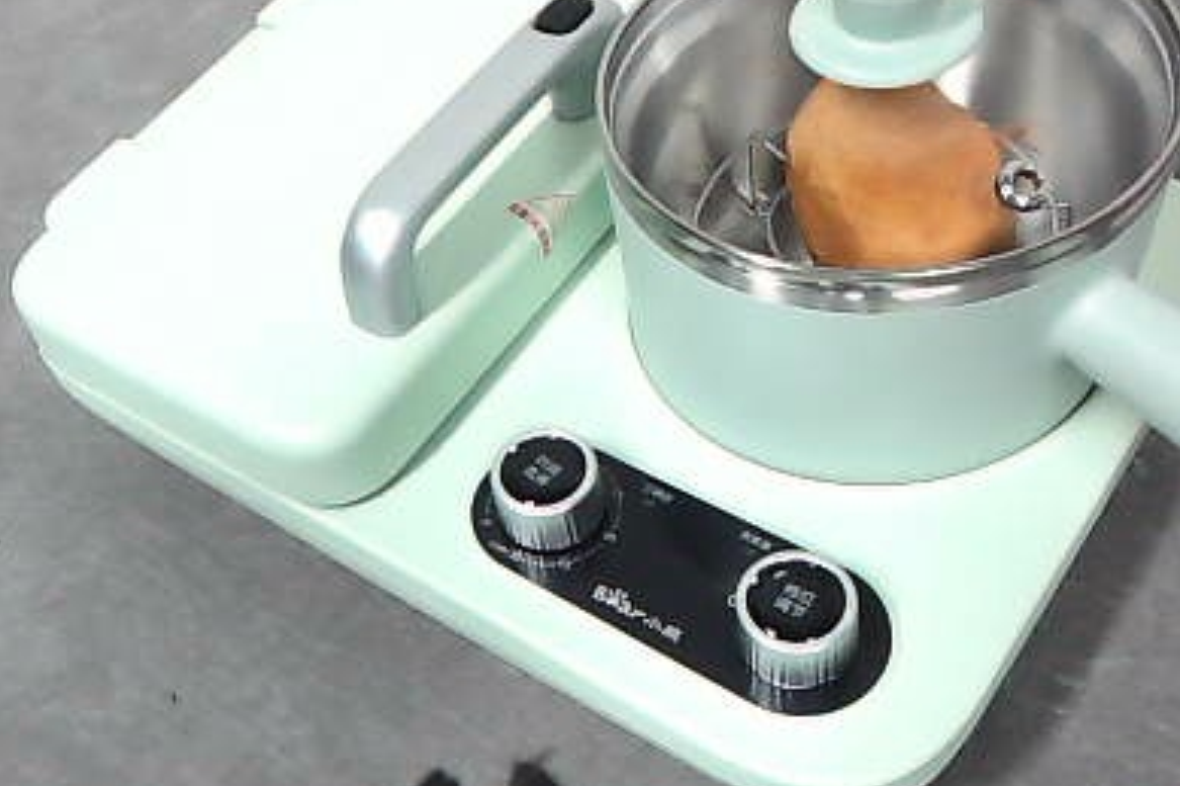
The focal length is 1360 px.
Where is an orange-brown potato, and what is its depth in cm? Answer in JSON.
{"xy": [890, 174], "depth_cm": 37.3}
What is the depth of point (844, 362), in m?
0.366
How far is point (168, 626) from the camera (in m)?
0.493
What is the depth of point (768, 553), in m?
0.401
